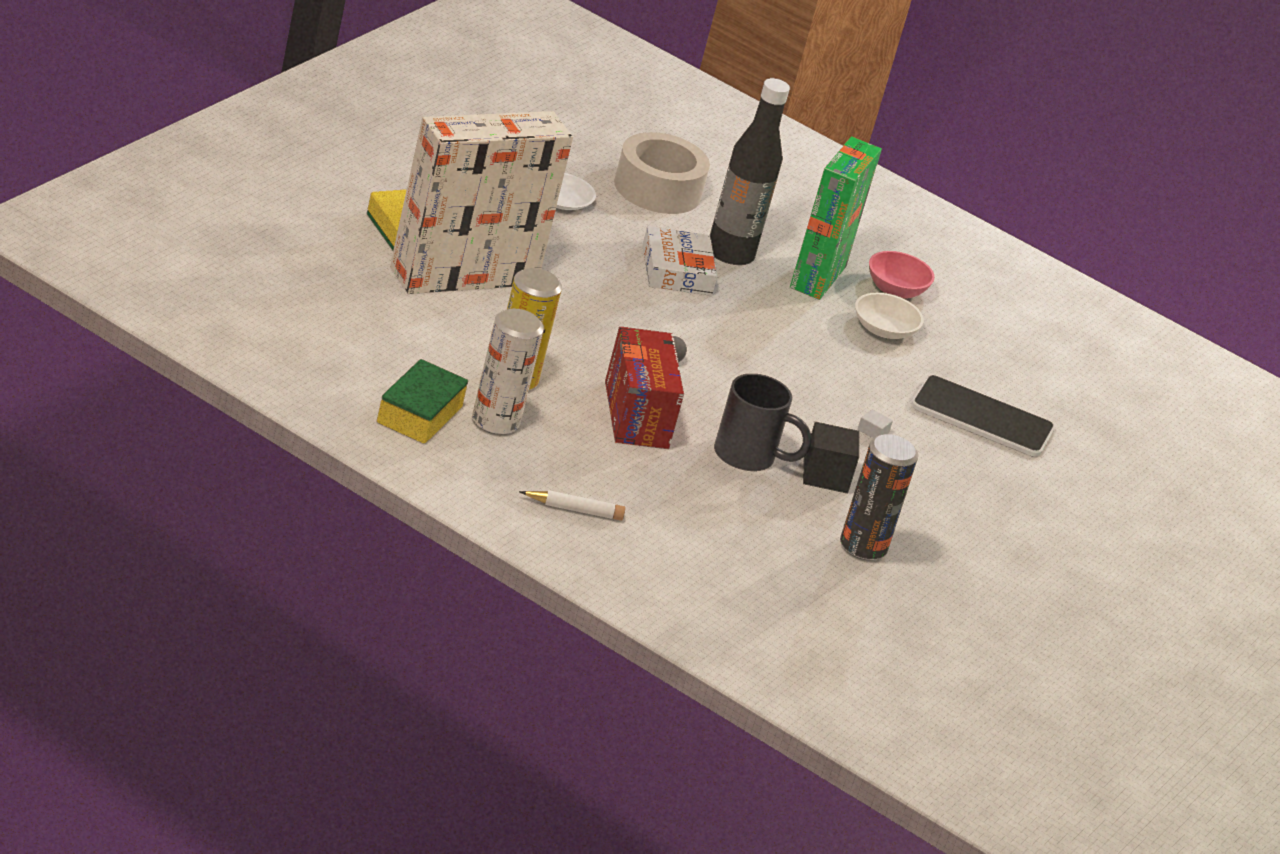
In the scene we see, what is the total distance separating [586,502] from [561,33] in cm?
104.7

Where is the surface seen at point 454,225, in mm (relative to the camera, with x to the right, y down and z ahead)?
(-208, -226, 4041)

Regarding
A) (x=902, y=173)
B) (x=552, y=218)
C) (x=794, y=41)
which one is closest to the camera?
(x=552, y=218)

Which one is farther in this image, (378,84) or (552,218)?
(378,84)

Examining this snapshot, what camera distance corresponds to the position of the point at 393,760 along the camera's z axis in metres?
4.466

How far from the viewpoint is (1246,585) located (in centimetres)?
396.6

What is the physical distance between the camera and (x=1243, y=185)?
619.9cm

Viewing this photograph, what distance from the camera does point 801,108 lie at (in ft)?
17.577

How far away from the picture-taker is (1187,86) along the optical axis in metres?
6.460

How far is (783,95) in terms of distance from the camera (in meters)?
4.172

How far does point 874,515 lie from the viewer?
380.8cm

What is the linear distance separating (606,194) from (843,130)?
1.253 meters

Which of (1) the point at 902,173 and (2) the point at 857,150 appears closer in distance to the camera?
(2) the point at 857,150

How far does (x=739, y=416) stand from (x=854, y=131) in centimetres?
175.1

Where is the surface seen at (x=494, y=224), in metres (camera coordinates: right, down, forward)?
(-0.164, -0.228, 4.066)

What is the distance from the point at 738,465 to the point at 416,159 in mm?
501

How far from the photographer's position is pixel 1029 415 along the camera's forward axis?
413.8cm
